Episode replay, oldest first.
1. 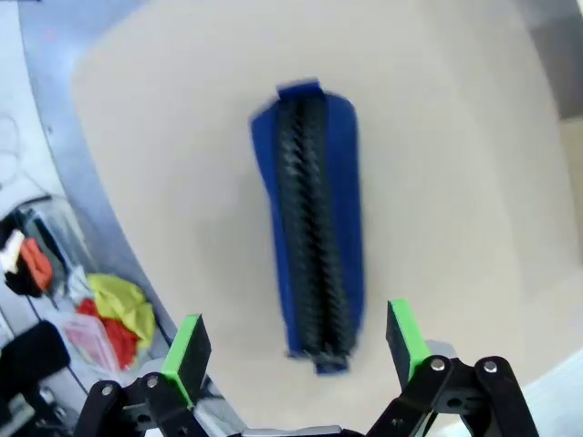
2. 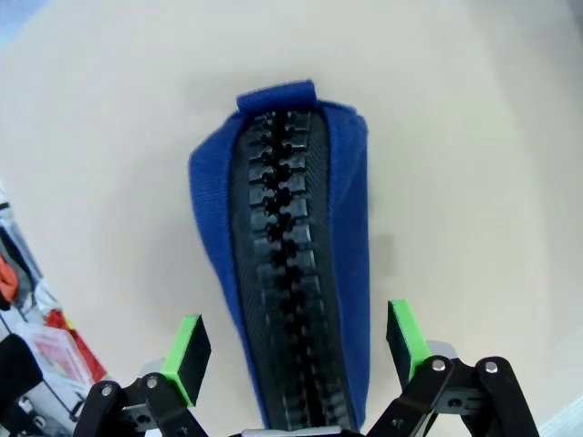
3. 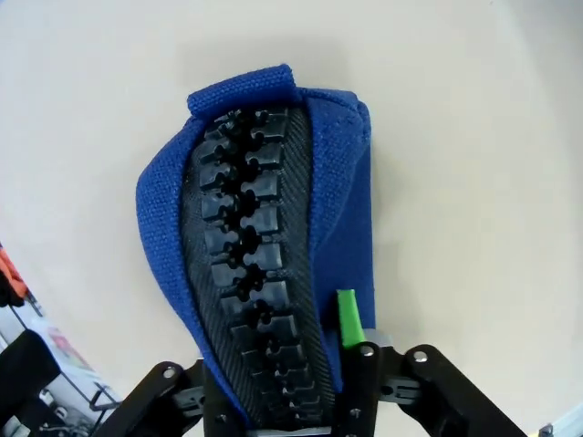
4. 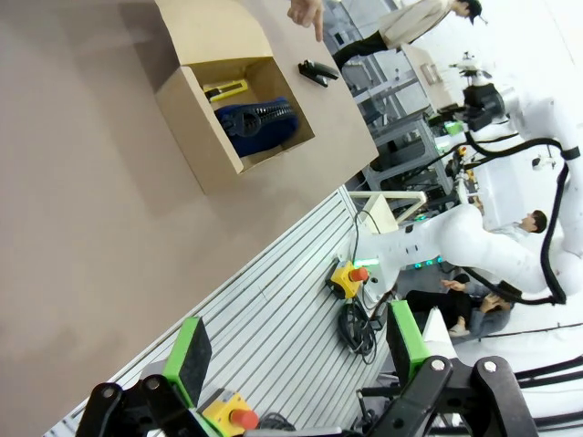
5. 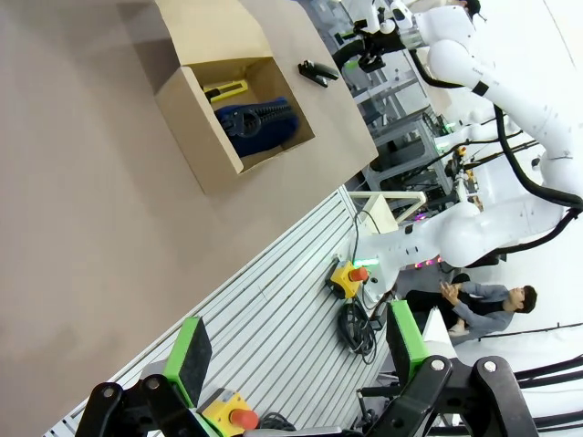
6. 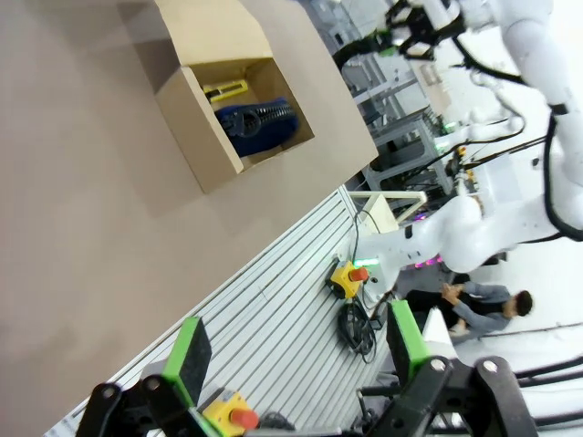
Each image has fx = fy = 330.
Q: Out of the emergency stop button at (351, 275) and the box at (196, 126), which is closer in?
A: The nearer one is the box.
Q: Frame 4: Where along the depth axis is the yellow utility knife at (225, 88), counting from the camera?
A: That's 59.3 cm.
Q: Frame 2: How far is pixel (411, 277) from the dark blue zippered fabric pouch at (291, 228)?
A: approx 13.7 cm
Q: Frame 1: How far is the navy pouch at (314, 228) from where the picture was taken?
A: About 21.0 cm from the camera.
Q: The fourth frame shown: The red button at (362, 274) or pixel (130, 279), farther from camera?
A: The red button at (362, 274).
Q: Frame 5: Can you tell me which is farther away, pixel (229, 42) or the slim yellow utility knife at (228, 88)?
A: The slim yellow utility knife at (228, 88) is deeper.
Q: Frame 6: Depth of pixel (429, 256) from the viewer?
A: I'd estimate 87.6 cm.
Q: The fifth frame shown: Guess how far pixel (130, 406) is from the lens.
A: I'd say 8.7 cm.
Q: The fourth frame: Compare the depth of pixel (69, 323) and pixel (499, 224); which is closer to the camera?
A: It's pixel (69, 323).
